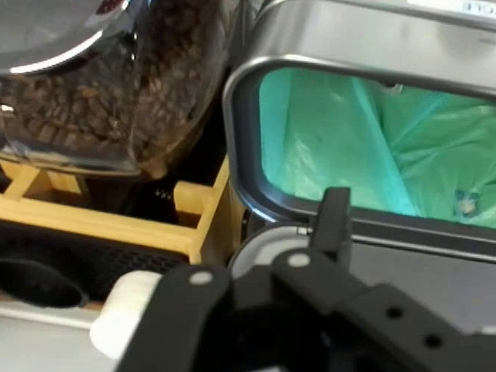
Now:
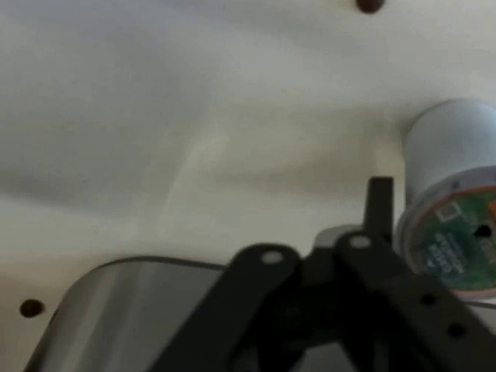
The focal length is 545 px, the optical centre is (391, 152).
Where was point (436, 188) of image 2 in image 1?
out of view
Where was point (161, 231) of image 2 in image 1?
out of view
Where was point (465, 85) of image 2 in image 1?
out of view
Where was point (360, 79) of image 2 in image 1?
out of view
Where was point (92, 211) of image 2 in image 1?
out of view
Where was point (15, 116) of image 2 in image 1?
out of view
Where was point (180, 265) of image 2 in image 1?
out of view
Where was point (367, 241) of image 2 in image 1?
on the gripper
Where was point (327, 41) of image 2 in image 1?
out of view
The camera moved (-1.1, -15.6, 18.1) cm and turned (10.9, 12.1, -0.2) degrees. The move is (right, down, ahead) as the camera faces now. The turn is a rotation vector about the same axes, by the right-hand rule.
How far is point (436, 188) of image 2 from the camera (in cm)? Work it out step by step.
Match in image 1: out of view, so can't triangulate
Depth by eye: about 14.0 cm
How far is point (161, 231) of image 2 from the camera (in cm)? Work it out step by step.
Match in image 1: out of view, so can't triangulate
Depth by eye: about 19.7 cm
